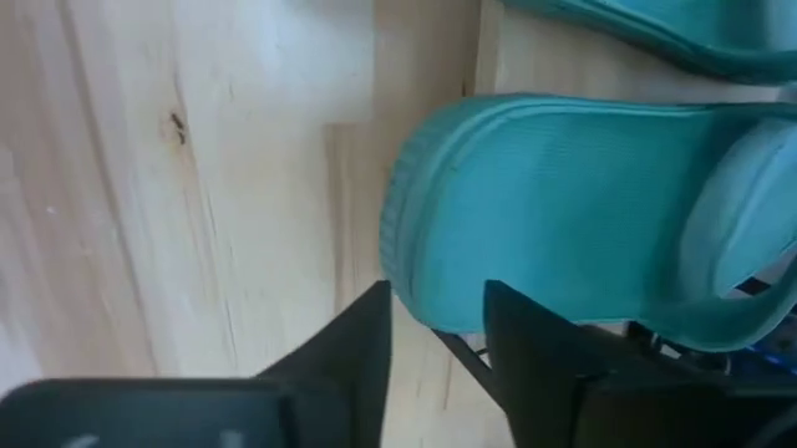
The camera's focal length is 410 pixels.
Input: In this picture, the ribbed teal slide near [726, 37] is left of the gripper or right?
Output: Right
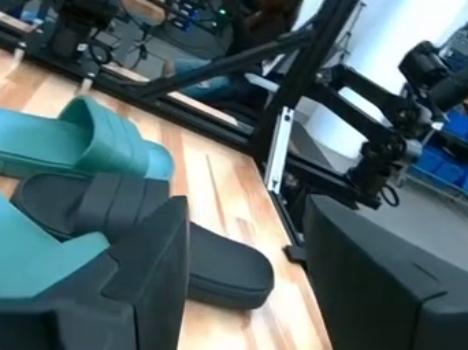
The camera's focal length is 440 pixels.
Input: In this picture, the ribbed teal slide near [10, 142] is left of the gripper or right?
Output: Left
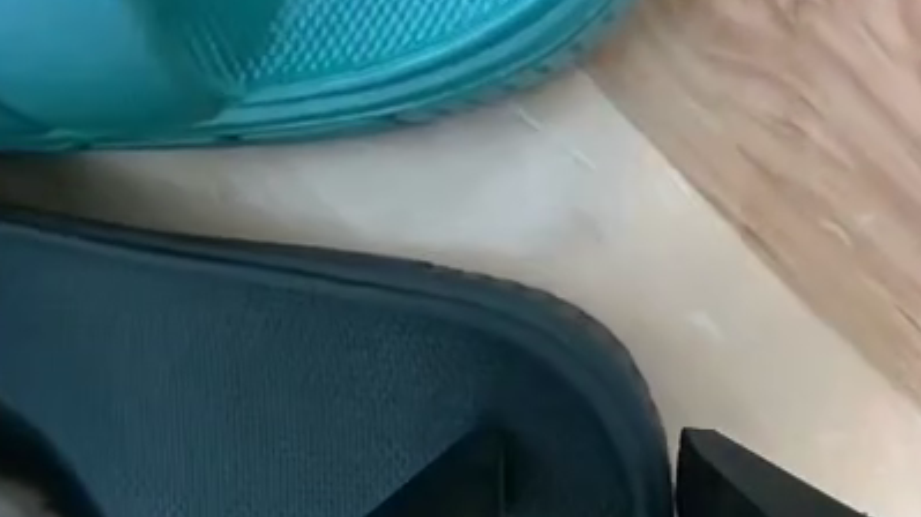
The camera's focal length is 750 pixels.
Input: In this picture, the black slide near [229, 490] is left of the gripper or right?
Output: Left
